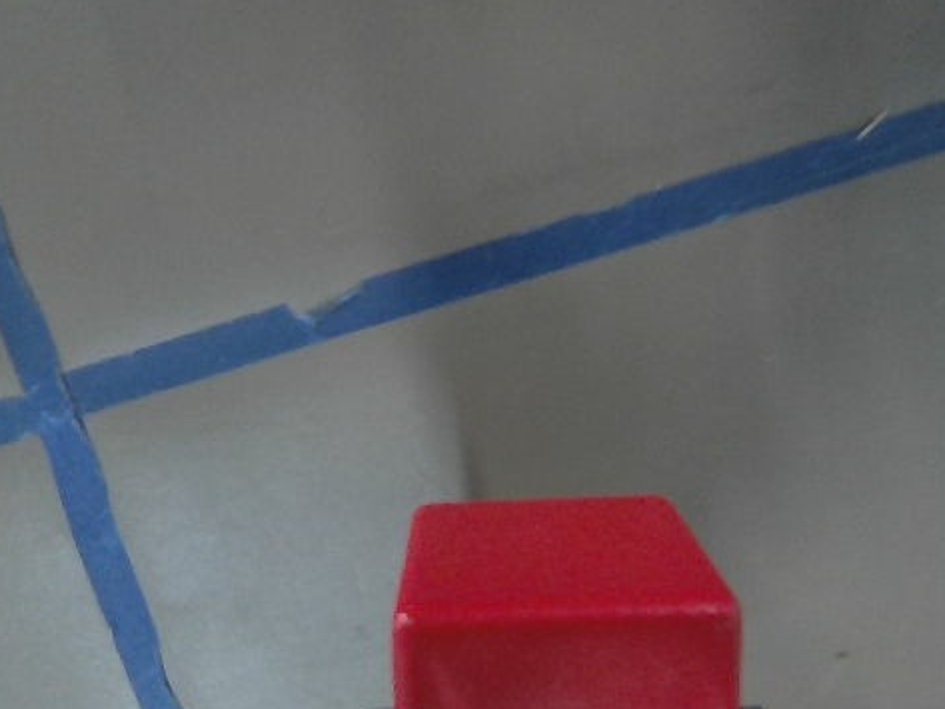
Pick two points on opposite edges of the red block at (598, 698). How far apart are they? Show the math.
Physical size ≈ 4.9 cm
Opposite edges: (397, 703), (736, 696)
Size in the image = √((736 − 397)² + (703 − 696)²) = 339 px
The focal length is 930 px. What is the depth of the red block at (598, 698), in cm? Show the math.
Distance = focal length × physical size ÷ size in the image = 930 × 4.9 ÷ 339 = 13.4 cm
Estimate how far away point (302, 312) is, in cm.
19.6
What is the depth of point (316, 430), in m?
0.201
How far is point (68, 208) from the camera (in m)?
0.190
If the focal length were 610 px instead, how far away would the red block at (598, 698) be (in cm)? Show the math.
Distance = focal length × physical size ÷ size in the image = 610 × 4.9 ÷ 339 = 8.8 cm
